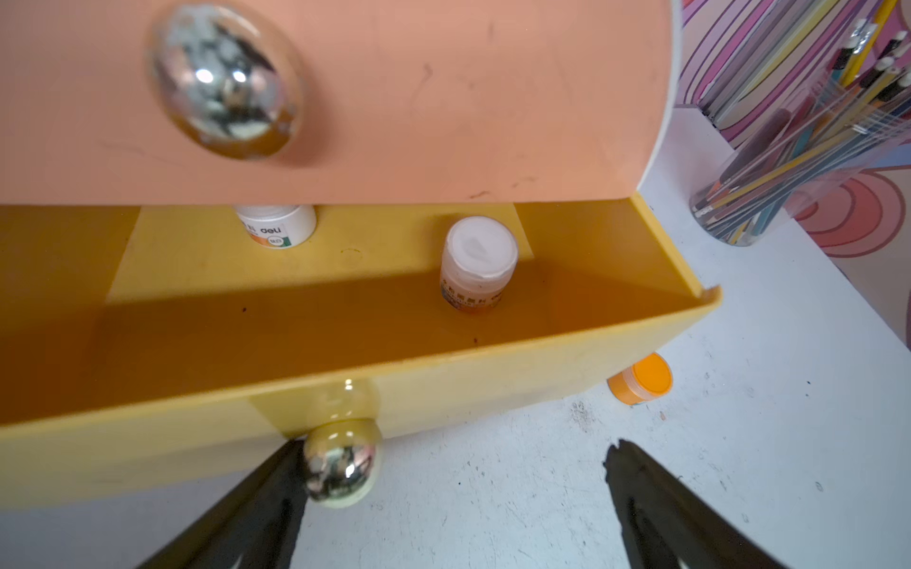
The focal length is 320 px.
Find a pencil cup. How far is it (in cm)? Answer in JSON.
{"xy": [833, 129], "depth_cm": 26.5}
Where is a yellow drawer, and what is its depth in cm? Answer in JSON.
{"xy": [162, 283], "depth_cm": 18.2}
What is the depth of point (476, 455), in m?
0.22
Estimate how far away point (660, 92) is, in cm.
7.5
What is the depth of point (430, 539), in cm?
19.6
